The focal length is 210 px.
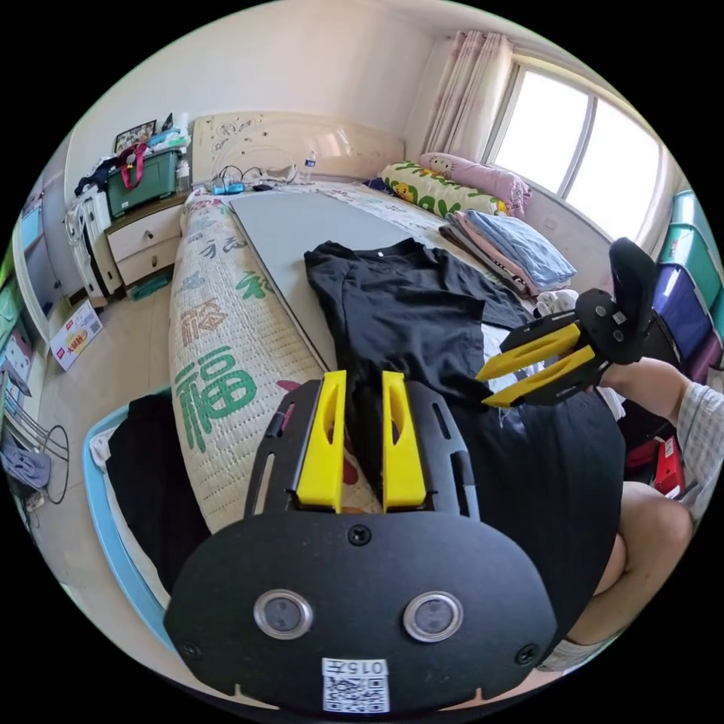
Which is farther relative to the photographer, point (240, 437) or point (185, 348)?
point (185, 348)

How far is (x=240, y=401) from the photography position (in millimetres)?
194

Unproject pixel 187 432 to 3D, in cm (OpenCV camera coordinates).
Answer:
(-19.1, 6.7, 17.3)

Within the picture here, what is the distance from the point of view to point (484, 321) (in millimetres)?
343

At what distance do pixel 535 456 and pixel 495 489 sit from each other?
0.275 feet

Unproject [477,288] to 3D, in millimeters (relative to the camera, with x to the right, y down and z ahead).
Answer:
(250, -182, 414)

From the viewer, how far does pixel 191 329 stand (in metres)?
0.25

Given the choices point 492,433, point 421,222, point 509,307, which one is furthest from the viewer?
point 421,222

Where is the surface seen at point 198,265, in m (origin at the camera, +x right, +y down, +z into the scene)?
(-0.377, -0.237, 0.354)

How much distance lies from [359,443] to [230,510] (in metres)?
0.13

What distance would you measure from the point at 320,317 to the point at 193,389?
0.18m

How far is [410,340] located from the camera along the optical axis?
26.0 cm

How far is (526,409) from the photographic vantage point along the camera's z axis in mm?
235

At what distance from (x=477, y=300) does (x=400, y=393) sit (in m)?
0.30

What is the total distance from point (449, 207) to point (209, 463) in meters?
1.70

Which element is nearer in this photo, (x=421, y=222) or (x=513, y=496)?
(x=513, y=496)

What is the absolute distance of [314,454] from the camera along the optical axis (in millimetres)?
73

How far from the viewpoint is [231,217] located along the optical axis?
0.55 meters

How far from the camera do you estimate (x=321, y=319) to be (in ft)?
0.89

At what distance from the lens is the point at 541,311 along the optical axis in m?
0.47

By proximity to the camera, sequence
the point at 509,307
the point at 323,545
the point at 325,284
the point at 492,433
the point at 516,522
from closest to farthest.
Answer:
the point at 323,545, the point at 516,522, the point at 492,433, the point at 325,284, the point at 509,307

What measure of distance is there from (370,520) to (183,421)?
0.24 m

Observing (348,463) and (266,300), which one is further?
(266,300)
